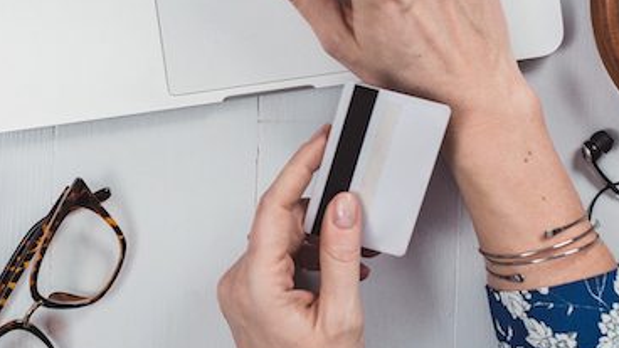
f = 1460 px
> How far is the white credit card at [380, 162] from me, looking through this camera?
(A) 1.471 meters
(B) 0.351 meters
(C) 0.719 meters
(C) 0.719 meters
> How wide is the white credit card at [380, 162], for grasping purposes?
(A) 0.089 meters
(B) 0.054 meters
(B) 0.054 meters
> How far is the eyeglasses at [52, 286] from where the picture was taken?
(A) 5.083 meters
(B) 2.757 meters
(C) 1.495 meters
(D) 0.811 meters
(D) 0.811 meters
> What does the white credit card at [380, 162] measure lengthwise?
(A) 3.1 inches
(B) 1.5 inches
(A) 3.1 inches
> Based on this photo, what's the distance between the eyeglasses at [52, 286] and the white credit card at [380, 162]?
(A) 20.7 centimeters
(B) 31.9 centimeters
(A) 20.7 centimeters
